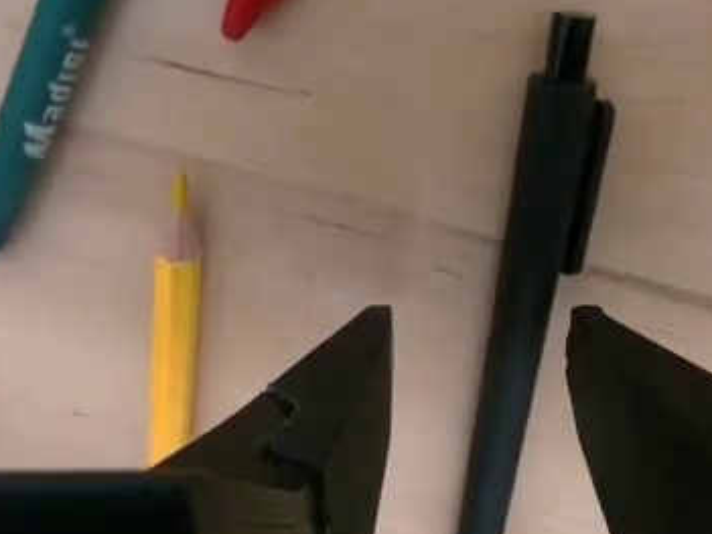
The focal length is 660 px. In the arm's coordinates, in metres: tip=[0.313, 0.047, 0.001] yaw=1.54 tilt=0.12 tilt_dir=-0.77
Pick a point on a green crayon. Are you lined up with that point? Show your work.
Green crayon: pixel (55, 63)
Where the gripper would land: (487, 313)
Gap right in the picture ≈ -0.065 m
Gap up in the picture ≈ 0.043 m
Picture right, in the arm's axes = (cos(yaw), sin(yaw)) = (cos(1.54), sin(1.54)) = (0.031, 1.000)
Picture up, in the arm's axes = (-sin(yaw), cos(yaw)) = (-1.000, 0.031)
Move = gap right × picture right + gap up × picture up = -0.065 × (0.031, 1.000) + 0.043 × (-1.000, 0.031) = (-0.045, -0.064) m
Target = tip + move = (0.313, 0.047) + (-0.045, -0.064) = (0.268, -0.017) m
Distance to move = √((-0.045)² + (-0.064)²) = 0.078 m
Lined up (within 0.02 m)? 0.078 ≥ 0.02, so no
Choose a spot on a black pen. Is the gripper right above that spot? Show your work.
Black pen: pixel (532, 216)
Where the gripper would land: (487, 313)
Gap right in the picture ≈ 0.006 m
Gap up in the picture ≈ 0.019 m
Picture right, in the arm's axes = (cos(yaw), sin(yaw)) = (cos(1.54), sin(1.54)) = (0.031, 1.000)
Picture up, in the arm's axes = (-sin(yaw), cos(yaw)) = (-1.000, 0.031)
Move = gap right × picture right + gap up × picture up = 0.006 × (0.031, 1.000) + 0.019 × (-1.000, 0.031) = (-0.019, 0.007) m
Target = tip + move = (0.313, 0.047) + (-0.019, 0.007) = (0.294, 0.054) m
Distance to move = √((-0.019)² + 0.007²) = 0.02025 m
Lined up (within 0.02 m)? 0.02025 ≥ 0.02, so no
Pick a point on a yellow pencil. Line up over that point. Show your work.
Yellow pencil: pixel (173, 327)
Where the gripper would land: (487, 313)
Gap right in the picture ≈ -0.055 m
Gap up in the picture ≈ -0.004 m
Picture right, in the arm's axes = (cos(yaw), sin(yaw)) = (cos(1.54), sin(1.54)) = (0.031, 1.000)
Picture up, in the arm's axes = (-sin(yaw), cos(yaw)) = (-1.000, 0.031)
Move = gap right × picture right + gap up × picture up = -0.055 × (0.031, 1.000) + (-0.004) × (-1.000, 0.031) = (0.002, -0.055) m
Target = tip + move = (0.313, 0.047) + (0.002, -0.055) = (0.315, -0.008) m
Distance to move = √(0.002² + (-0.055)²) = 0.055 m
Lined up before the move (within 0.02 m)? 0.055 ≥ 0.02, so no
